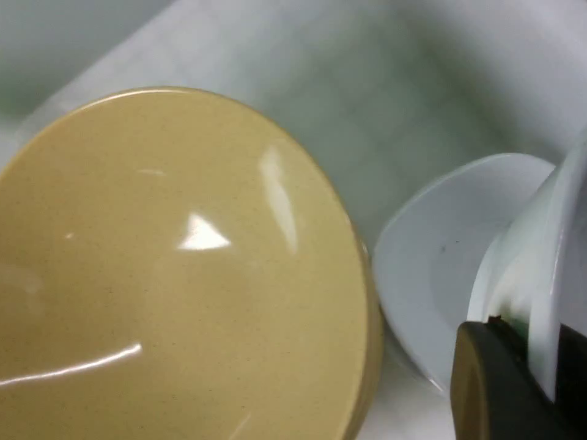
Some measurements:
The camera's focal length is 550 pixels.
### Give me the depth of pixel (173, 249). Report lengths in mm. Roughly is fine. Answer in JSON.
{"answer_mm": 341}

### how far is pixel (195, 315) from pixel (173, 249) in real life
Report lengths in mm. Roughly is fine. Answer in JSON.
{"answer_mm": 43}

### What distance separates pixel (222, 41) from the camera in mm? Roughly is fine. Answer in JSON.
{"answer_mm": 473}

